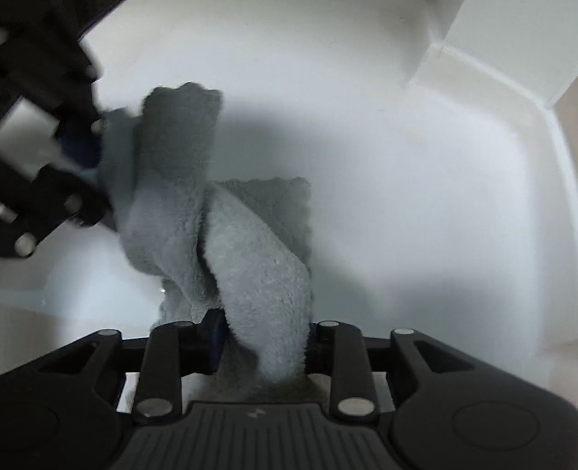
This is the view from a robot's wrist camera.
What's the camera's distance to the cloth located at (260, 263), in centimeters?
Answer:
I'd say 11.2cm.
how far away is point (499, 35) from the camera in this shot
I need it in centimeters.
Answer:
Depth: 24.8cm.
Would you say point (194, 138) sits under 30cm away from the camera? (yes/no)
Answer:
yes
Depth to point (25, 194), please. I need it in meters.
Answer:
Somewhere near 0.114m.
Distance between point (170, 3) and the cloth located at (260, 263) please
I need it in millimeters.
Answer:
I get 383mm.
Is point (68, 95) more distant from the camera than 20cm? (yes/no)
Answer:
no
